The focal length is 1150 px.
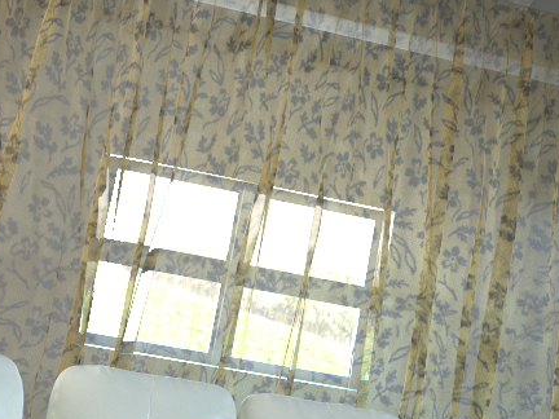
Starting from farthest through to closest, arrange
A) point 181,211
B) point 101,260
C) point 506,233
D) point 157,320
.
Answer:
point 506,233 → point 181,211 → point 101,260 → point 157,320

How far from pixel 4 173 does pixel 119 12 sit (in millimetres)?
5600

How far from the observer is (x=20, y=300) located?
34.5 feet

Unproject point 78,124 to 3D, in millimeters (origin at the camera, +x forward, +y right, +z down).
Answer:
(10900, -1904, -807)

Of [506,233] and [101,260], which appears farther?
[506,233]

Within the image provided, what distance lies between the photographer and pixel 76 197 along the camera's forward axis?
10.8 metres

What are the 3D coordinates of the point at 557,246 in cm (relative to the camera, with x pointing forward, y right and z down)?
(1080, 261, 34)

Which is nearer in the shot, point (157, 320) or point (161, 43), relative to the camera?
point (157, 320)

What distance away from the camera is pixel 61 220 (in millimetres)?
10543

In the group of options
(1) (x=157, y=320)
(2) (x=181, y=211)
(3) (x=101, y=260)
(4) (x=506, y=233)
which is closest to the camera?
(1) (x=157, y=320)

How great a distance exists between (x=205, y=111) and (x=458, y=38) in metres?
5.41

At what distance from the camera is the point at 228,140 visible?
10.8m

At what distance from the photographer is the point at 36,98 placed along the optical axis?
426 inches

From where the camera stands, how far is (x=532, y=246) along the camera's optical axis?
35.2ft

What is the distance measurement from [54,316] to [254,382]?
1914 mm

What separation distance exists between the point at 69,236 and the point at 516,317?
4189 millimetres

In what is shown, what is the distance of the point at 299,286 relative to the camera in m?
10.6

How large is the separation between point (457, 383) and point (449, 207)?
3.70 metres

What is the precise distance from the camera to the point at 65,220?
10356 mm

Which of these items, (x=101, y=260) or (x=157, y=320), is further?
(x=101, y=260)

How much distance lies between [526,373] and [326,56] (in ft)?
11.4

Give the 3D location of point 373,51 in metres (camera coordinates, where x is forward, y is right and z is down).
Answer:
(10.50, 0.87, -1.46)

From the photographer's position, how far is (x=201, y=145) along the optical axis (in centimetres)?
1071
